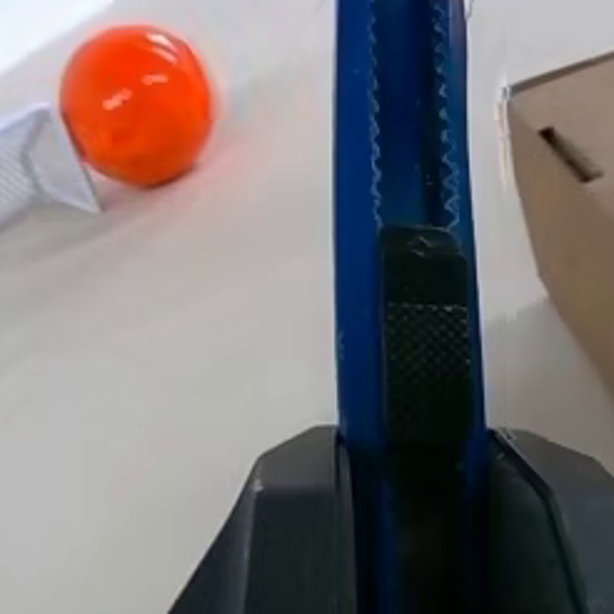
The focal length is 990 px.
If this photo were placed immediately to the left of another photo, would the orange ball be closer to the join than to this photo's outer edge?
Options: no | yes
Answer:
no
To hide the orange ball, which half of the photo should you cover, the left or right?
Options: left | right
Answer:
left
